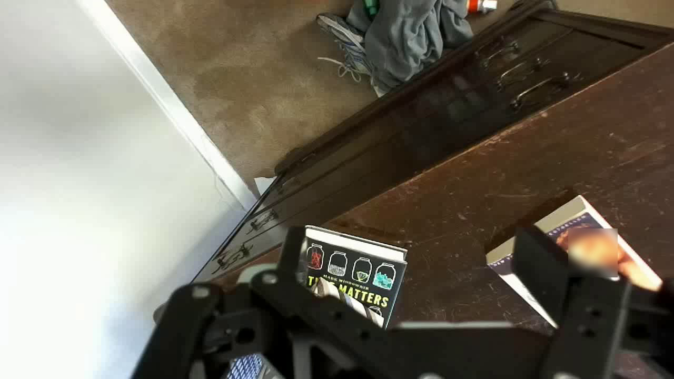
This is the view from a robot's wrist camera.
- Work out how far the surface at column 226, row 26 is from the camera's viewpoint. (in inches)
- about 49.0 inches
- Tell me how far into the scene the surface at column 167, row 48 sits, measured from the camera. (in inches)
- about 52.1 inches
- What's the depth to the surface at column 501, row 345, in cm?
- about 9.0 centimetres
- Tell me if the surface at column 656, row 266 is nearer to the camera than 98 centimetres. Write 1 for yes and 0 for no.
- 1
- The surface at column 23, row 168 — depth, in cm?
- about 86.3 centimetres
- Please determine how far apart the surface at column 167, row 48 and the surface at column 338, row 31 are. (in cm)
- about 63.1 centimetres
